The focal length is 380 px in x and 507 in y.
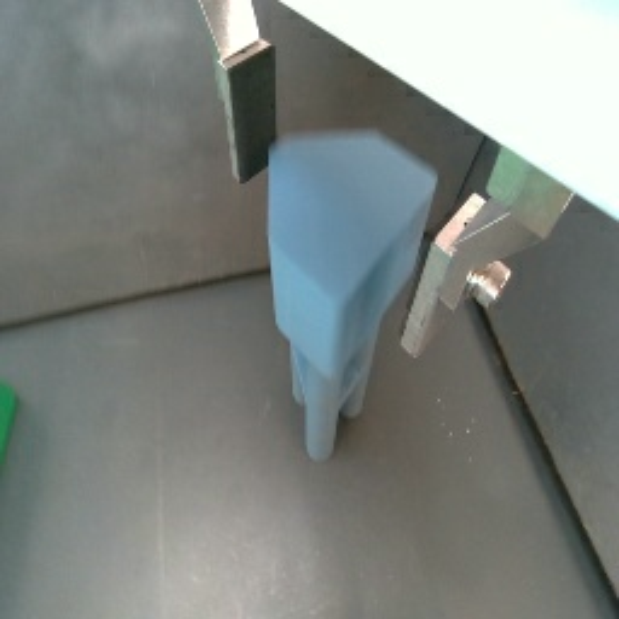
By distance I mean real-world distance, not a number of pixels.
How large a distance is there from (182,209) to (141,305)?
2.72 inches

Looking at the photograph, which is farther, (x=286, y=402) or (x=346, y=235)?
(x=286, y=402)

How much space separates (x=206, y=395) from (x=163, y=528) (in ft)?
0.231

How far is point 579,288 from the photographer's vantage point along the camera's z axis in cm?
24.5

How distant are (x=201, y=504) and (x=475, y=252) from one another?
20.5 centimetres

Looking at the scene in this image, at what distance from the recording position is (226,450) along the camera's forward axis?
10.02 inches

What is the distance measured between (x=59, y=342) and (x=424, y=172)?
0.285 metres

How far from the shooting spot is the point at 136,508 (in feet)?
0.784

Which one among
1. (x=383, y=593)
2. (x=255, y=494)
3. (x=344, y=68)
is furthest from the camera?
(x=344, y=68)

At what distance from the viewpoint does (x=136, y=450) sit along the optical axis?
255mm

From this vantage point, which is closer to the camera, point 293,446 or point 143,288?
point 293,446

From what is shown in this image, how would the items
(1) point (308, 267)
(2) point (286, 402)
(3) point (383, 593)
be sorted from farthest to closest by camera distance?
(2) point (286, 402) > (3) point (383, 593) > (1) point (308, 267)

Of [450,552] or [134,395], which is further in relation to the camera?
[134,395]

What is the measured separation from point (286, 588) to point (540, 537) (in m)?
0.155

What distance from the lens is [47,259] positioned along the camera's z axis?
289 mm

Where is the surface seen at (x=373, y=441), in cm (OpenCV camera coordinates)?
(4.8, 6.5, 25.5)

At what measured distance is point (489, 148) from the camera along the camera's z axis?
1.025ft

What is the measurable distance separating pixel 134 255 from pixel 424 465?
24.4cm

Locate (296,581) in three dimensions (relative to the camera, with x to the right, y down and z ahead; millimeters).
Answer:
(-4, 118, 220)

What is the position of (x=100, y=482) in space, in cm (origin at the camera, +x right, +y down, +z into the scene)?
(-13.2, 8.4, 24.6)

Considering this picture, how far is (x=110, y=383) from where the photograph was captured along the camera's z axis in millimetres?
277

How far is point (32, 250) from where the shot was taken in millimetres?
286

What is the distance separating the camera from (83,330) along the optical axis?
0.979 feet
